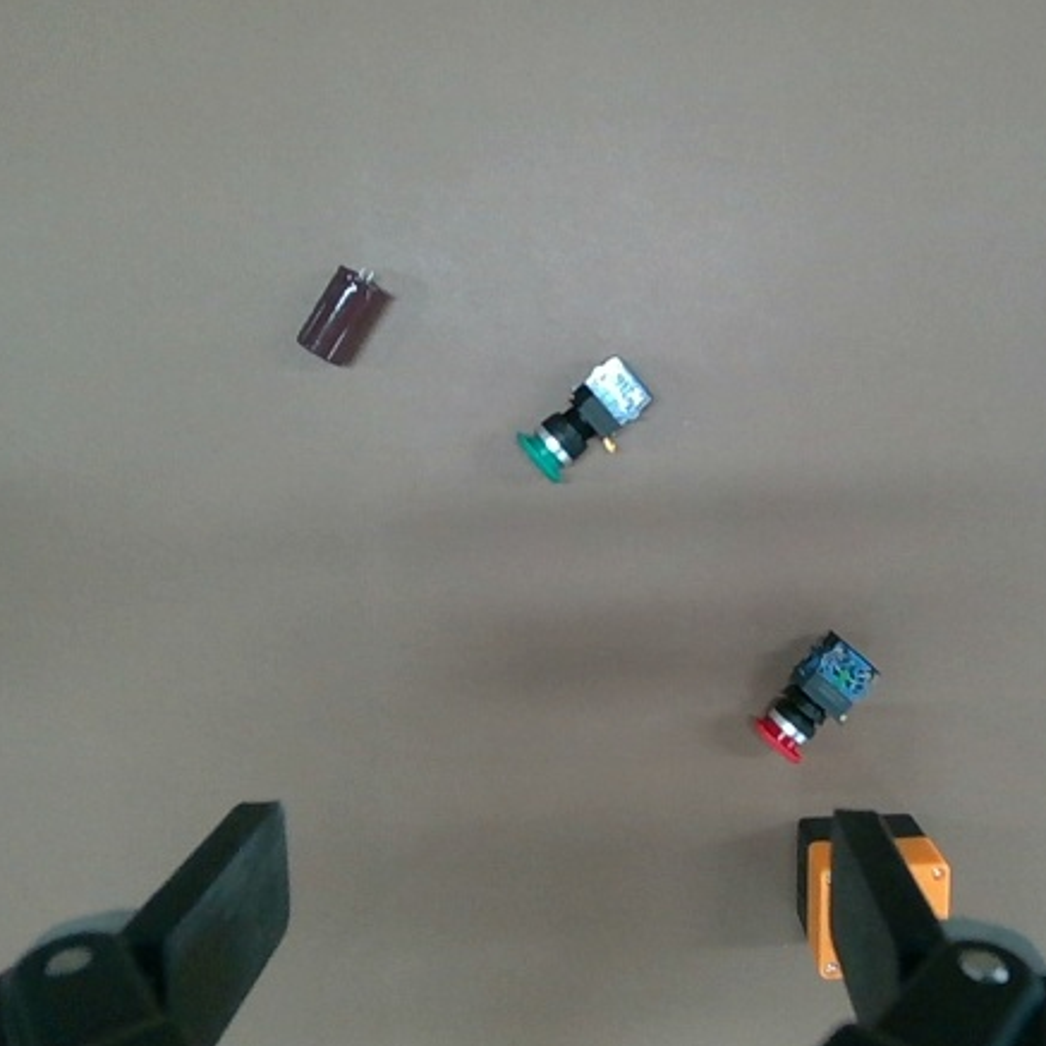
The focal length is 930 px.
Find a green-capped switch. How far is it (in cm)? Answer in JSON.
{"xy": [580, 417], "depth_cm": 53.6}
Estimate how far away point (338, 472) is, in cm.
55.9
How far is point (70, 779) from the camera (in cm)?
58.1
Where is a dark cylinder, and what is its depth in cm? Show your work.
Position in the image: (341, 312)
Opposite edges: (318, 358), (370, 274)
Span in the image = sqrt((370 - 318)^2 + (358 - 274)^2) = 99 px
Physical span ≈ 5.6 cm
Depth = focal length * physical span / span in the image = 930 * 5.6 / 99 = 52.6 cm
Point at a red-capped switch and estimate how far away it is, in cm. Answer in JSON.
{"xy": [815, 700], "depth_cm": 56.1}
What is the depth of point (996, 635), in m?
0.586
